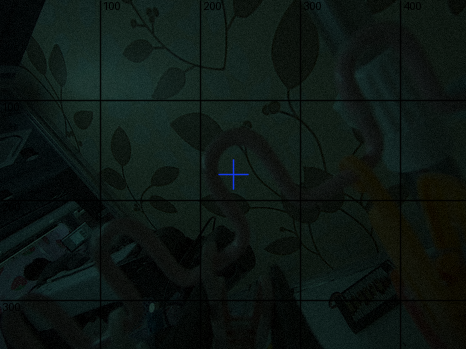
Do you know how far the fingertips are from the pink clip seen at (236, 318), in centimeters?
1.7 centimetres.
